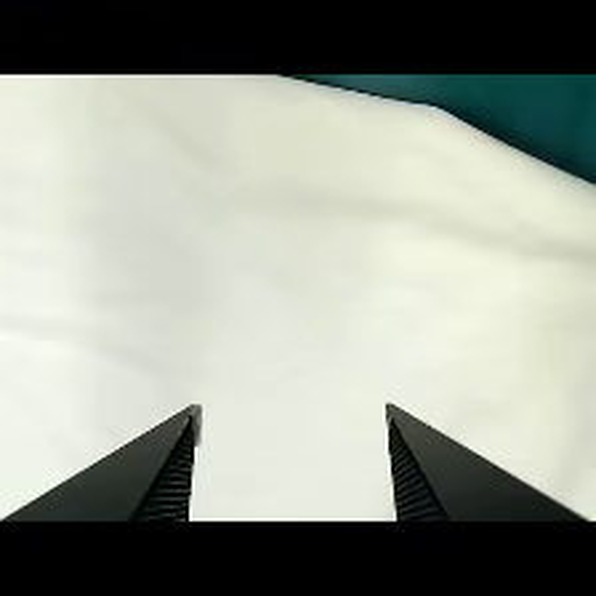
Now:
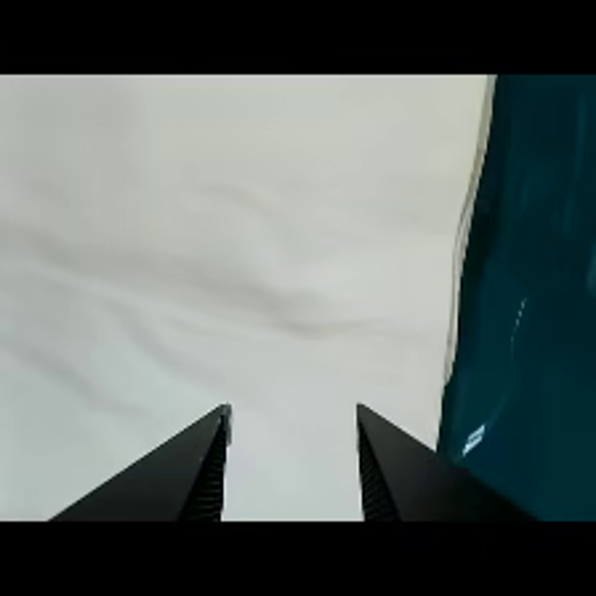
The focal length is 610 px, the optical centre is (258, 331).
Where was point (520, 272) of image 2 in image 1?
out of view
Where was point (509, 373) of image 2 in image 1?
out of view
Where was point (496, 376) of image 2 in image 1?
out of view
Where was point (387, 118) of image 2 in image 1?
[557, 377]
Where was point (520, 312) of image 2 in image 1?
out of view
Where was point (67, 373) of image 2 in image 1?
hidden
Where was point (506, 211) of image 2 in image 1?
out of view
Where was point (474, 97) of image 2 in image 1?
out of view
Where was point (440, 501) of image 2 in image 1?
on the gripper
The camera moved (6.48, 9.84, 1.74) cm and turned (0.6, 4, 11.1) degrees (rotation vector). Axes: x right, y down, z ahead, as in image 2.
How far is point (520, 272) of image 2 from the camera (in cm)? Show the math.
Same point in image 1: out of view, so can't triangulate
Depth by eye ≈ 28.4 cm
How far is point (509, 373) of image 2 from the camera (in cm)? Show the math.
Same point in image 1: out of view, so can't triangulate
Depth by eye ≈ 30.1 cm
